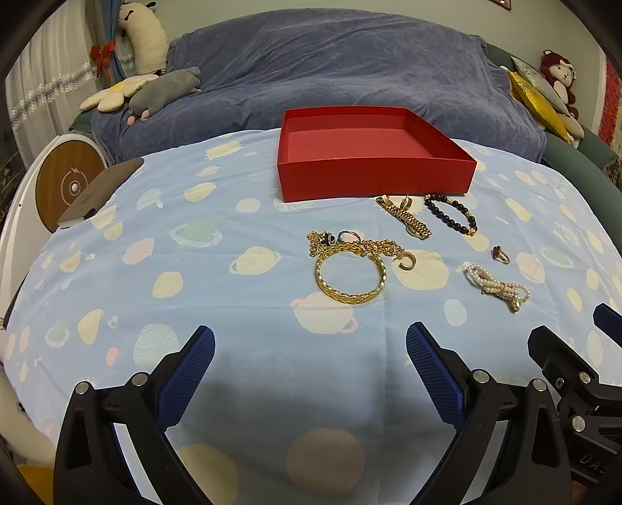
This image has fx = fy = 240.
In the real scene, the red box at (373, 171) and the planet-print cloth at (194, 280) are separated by 8.2 in, point to point.
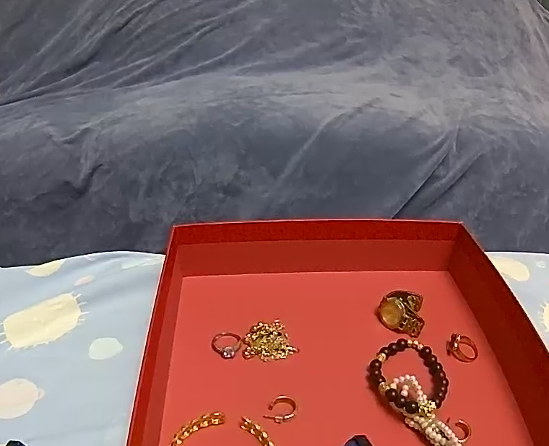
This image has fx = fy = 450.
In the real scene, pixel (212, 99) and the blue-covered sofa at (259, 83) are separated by 5.9 in, point to point.
